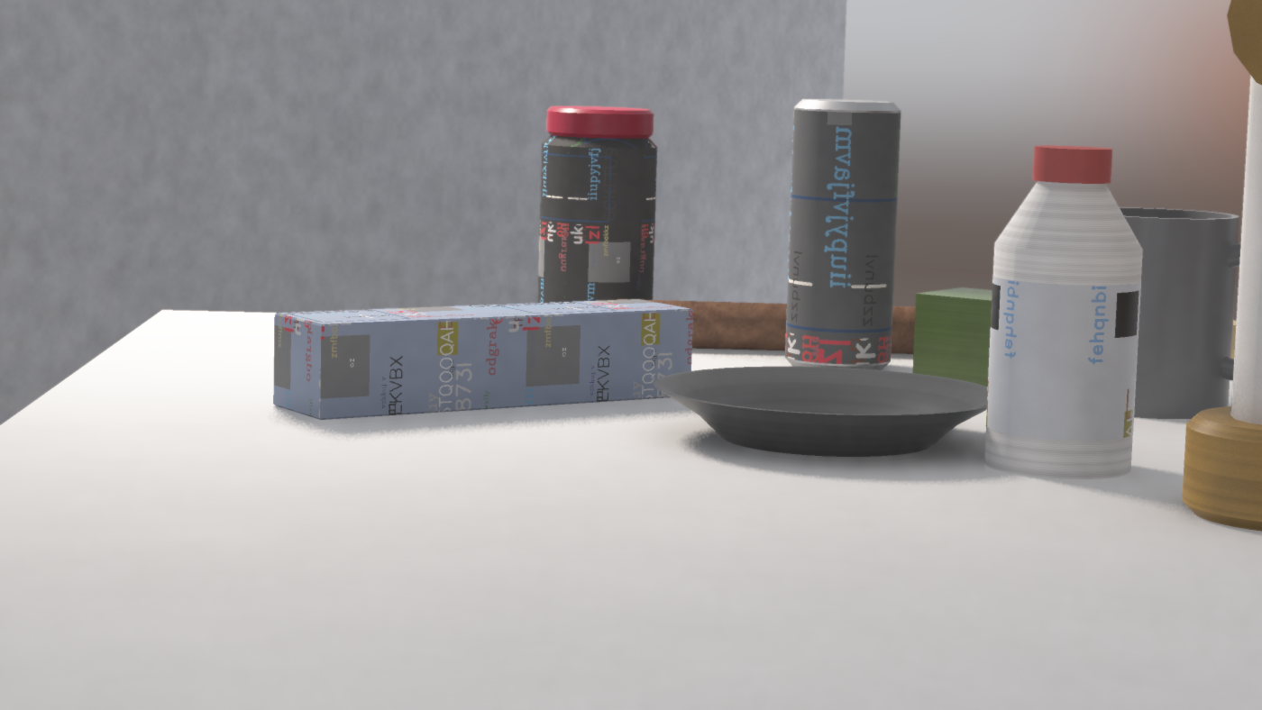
Depth of the can located at (842, 233) from the viewer? Roughly 49.5 inches from the viewpoint.
How far is the can located at (842, 233) away from the bottle located at (1065, 325)? Around 11.7 inches.
Which object lies further away from the lens, the bottle located at (1065, 325) or the jar located at (597, 204)? The jar is more distant.
Find the depth of the plate located at (827, 398). 43.6 inches from the camera.
Would you say the surface at (530, 295) or the surface at (791, 337) is farther from the camera? Probably the surface at (530, 295).
